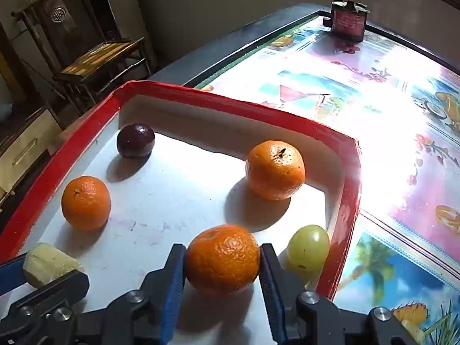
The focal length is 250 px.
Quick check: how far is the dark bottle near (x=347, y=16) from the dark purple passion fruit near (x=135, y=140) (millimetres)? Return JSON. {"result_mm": 346}
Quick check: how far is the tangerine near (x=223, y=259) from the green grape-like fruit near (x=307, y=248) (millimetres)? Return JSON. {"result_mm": 48}
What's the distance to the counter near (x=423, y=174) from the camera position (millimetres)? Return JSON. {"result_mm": 154}
